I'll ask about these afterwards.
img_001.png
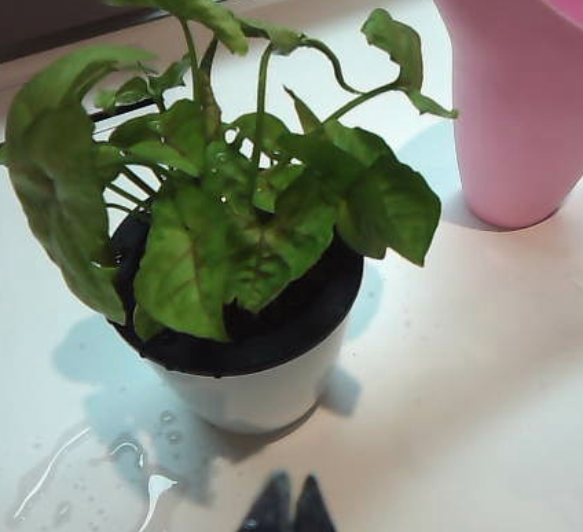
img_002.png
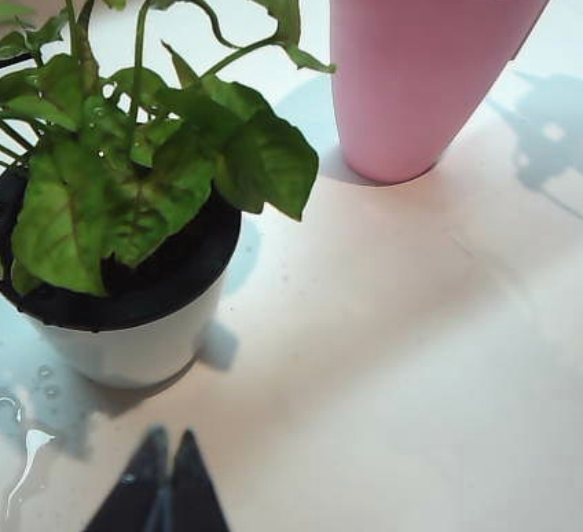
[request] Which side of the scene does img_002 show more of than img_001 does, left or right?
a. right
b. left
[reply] a.
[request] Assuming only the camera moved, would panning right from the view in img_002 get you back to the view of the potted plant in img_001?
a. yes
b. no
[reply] b.
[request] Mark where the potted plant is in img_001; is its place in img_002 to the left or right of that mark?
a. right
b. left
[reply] b.
